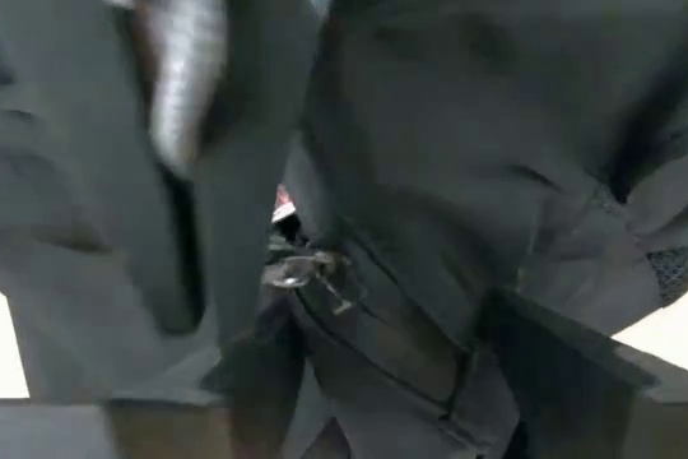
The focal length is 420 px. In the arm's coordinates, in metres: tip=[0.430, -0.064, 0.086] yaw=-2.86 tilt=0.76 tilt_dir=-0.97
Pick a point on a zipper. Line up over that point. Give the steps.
Zipper: at (312, 276)
Where the gripper would land: (398, 302)
Error right in the image ≈ -0.014 m
Error up in the image ≈ 0.002 m
Image right, in the arm's axes = (cos(yaw), sin(yaw)) = (cos(-2.86), sin(-2.86)) = (-0.961, -0.278)
Image up, in the arm's axes = (-sin(yaw), cos(yaw)) = (0.278, -0.961)
Move = error right × image right + error up × image up = -0.014 × (-0.961, -0.278) + 0.002 × (0.278, -0.961) = (0.014, 0.002) m
Goal = tip + move = (0.430, -0.064) + (0.014, 0.002) = (0.444, -0.062) m
Distance to move = √(0.014² + 0.002²) = 0.014 m
Already lined up (within 0.02 m)? 0.014 < 0.02, so yes
